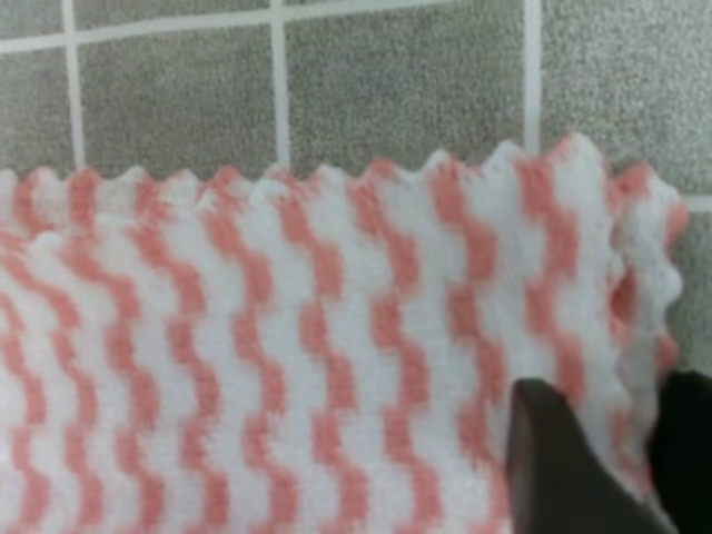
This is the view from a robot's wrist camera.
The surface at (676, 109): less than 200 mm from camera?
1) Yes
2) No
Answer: 1
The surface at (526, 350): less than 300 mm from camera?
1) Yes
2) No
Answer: 1
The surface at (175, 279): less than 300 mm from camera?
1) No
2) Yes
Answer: 2
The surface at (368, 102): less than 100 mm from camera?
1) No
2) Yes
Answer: 1
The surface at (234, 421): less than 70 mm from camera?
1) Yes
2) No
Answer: 2
